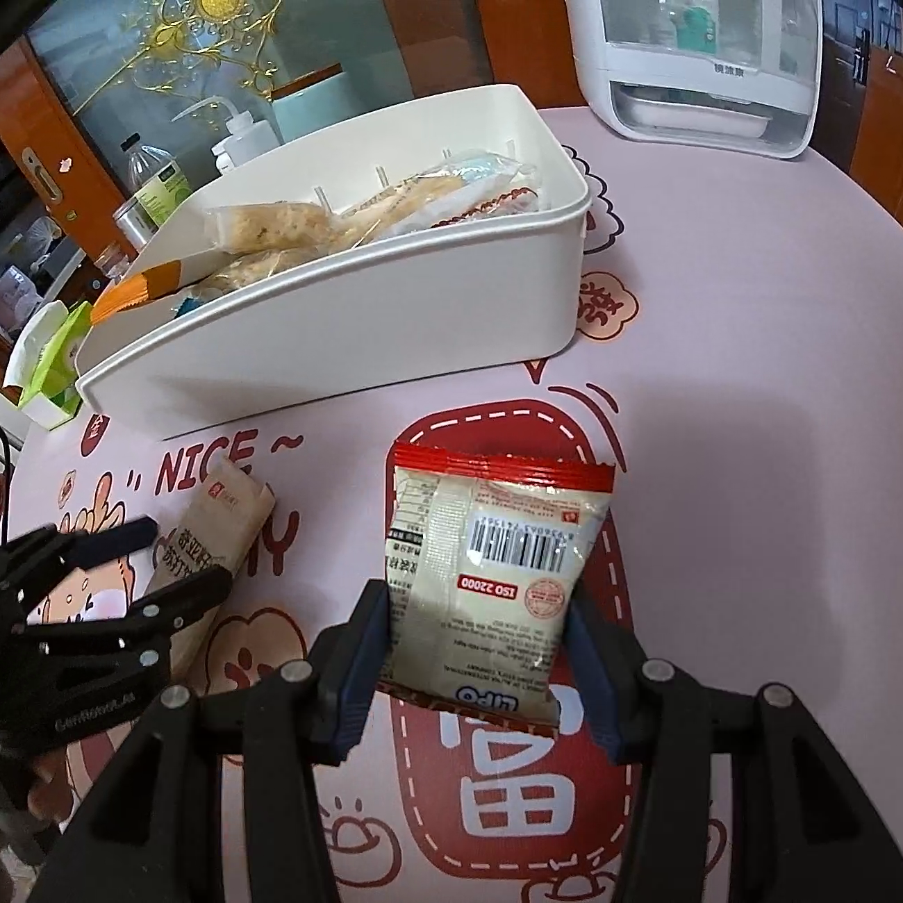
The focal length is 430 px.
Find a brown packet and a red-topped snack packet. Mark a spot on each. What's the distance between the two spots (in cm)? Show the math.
Brown packet: at (221, 522), depth ≈ 18.4 cm
Red-topped snack packet: at (491, 537), depth ≈ 11.6 cm
Difference in the image plane ≈ 13.1 cm
Depth difference = 18.4 - 11.6 = 6.8 cm
Distance = sqrt(difference in the image plane^2 + depth difference^2) = sqrt(13.1^2 + 6.8^2) = 14.8 cm
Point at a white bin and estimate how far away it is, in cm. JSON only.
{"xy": [487, 293], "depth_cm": 15.8}
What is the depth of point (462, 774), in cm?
13.4
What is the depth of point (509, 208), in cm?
20.7
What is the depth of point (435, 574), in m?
0.116
